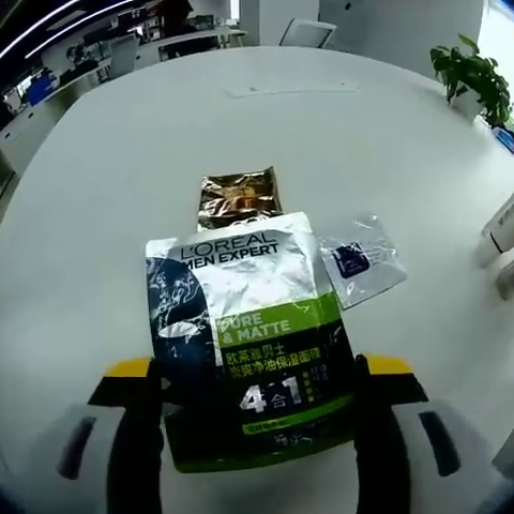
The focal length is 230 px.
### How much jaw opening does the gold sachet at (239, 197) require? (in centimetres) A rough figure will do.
6 cm

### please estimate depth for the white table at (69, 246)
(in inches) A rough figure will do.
6 in

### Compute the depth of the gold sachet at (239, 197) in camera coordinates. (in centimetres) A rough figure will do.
18 cm

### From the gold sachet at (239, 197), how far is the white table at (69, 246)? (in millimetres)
169 mm

